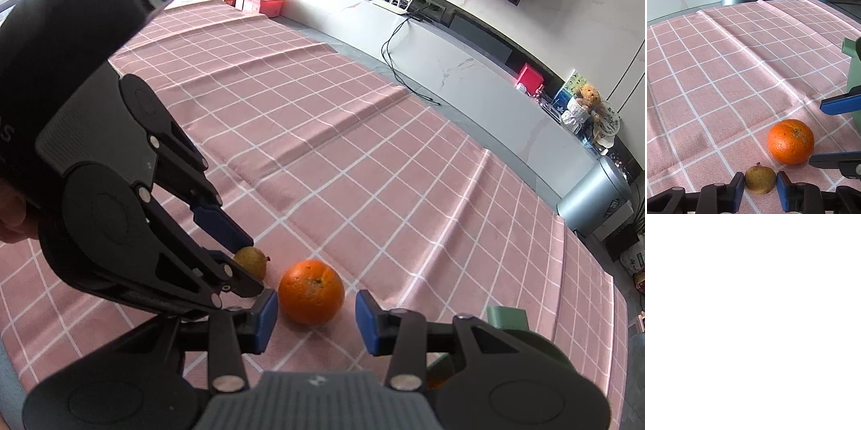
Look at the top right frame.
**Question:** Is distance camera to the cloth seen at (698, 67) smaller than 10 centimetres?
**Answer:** No

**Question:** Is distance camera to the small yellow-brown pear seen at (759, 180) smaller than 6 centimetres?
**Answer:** No

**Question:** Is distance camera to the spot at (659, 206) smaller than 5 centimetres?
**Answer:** No

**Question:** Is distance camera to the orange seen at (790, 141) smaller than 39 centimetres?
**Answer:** Yes

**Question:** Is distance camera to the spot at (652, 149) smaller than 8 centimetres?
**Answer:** No

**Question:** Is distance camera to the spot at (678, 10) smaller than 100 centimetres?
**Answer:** No

